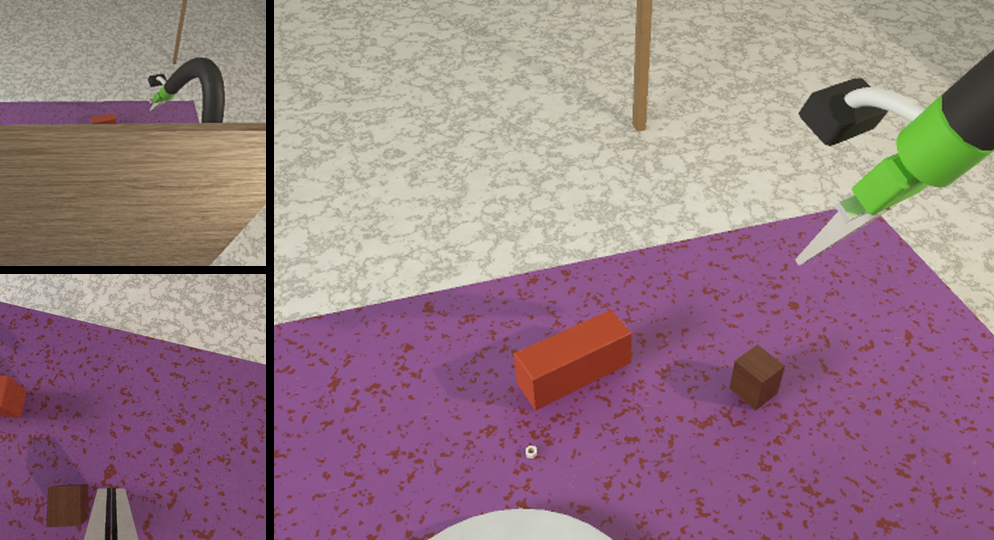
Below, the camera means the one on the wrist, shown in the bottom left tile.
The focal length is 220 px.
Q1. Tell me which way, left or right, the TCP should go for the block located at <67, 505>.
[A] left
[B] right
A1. [A]

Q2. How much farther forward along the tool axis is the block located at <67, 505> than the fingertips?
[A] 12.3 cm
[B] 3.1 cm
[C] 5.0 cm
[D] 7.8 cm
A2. [D]

